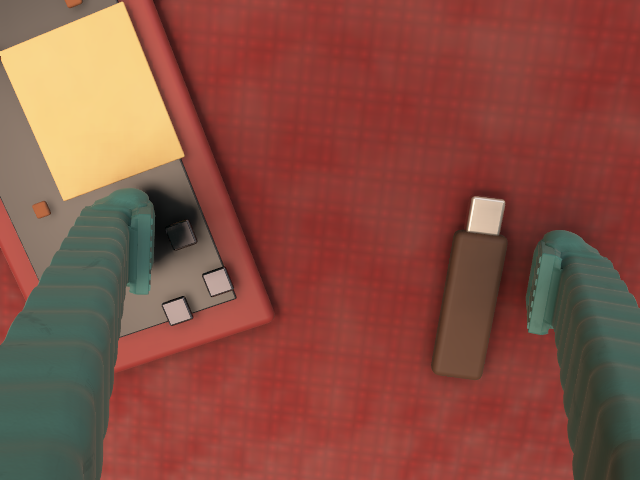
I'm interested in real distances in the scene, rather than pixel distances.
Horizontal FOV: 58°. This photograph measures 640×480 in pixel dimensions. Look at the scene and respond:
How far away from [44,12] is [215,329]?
0.601 ft

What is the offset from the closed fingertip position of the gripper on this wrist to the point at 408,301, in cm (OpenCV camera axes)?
(3.8, 2.7, 1.9)

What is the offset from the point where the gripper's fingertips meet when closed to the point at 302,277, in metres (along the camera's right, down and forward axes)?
(-0.021, 0.014, 0.020)

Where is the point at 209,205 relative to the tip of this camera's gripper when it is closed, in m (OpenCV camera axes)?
(-0.069, -0.025, 0.004)

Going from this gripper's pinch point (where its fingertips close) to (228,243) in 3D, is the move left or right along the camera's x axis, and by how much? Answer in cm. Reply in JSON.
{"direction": "left", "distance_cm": 6.0}

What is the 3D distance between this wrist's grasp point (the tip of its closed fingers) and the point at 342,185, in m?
0.037

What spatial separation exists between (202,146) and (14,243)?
0.118 m

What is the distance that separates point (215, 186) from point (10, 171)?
108mm

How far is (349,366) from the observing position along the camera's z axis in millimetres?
332

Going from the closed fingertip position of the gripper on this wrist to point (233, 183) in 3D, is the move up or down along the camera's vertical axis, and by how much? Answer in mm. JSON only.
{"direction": "up", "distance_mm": 37}

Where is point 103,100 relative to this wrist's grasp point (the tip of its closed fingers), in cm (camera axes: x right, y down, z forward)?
(-12.0, -7.7, -0.9)

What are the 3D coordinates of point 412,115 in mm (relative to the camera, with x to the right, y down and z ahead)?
(48, -64, 301)

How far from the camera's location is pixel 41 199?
0.308 metres

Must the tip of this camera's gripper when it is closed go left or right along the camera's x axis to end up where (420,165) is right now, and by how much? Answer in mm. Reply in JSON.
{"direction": "right", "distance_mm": 42}

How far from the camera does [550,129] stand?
0.299 meters

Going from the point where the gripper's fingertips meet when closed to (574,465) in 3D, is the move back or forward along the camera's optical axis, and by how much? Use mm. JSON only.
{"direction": "back", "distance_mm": 158}

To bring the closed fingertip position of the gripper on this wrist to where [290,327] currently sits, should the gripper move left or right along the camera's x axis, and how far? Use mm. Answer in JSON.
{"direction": "left", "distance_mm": 28}

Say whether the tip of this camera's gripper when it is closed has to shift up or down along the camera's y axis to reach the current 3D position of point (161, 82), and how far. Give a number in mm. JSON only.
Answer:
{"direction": "up", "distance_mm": 87}

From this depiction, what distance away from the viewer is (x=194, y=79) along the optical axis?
0.303 m

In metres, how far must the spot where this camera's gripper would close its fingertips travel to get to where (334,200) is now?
0.030
